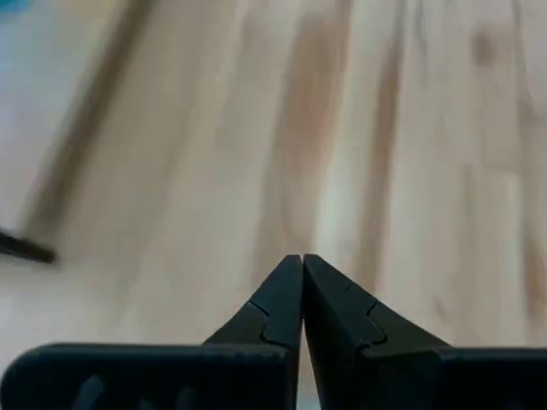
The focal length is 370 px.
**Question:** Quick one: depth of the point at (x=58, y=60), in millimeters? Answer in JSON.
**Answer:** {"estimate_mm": 237}

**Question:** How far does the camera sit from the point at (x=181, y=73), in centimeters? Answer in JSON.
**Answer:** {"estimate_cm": 28.9}

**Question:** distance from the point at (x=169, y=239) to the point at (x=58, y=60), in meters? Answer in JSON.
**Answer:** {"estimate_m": 0.136}

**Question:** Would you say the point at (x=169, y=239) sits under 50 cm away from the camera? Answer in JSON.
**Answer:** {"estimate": true}

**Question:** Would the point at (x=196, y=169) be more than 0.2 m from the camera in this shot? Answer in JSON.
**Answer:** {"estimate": true}

